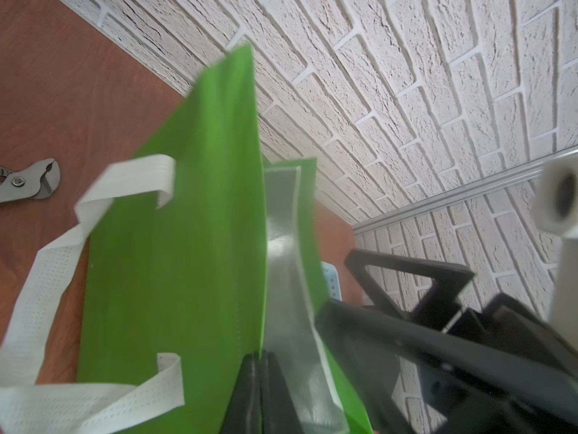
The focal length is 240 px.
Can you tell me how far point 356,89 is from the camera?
53.7 centimetres

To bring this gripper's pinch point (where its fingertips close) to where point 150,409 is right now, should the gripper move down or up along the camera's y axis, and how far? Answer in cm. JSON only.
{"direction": "down", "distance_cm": 4.7}

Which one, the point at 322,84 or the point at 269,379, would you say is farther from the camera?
the point at 322,84

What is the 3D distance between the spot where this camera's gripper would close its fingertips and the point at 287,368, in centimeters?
9.6

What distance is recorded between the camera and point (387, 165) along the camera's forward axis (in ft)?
2.417

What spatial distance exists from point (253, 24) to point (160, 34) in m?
0.174

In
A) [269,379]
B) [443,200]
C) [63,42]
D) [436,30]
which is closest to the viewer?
[269,379]

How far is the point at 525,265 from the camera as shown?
685 mm

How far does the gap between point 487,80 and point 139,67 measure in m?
0.672

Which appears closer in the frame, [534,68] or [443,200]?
[534,68]

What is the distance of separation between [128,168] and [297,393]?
18.8 cm

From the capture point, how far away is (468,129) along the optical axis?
0.639m

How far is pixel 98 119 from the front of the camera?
1.096 feet

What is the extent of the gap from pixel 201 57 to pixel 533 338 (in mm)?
561

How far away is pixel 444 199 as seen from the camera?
2.768 ft

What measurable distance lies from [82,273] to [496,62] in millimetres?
747

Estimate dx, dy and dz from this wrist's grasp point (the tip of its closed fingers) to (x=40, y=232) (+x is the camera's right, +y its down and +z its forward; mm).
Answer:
(-269, -37, 149)

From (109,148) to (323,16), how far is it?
0.398 meters

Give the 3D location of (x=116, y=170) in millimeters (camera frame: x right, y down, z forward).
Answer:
(-121, -30, 158)

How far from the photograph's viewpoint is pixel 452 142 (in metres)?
0.672

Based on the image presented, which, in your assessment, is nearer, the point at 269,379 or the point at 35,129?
the point at 269,379

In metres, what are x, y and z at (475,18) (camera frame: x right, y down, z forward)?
(0.300, -0.302, 0.445)

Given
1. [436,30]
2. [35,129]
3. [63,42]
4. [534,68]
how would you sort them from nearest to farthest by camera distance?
[35,129] → [63,42] → [436,30] → [534,68]

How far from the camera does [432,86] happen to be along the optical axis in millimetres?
541

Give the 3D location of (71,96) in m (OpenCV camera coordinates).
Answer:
(-0.309, -0.160, 0.315)

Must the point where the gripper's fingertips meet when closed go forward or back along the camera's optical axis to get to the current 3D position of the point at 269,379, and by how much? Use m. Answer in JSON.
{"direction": "back", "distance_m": 0.019}

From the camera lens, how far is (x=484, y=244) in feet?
2.476
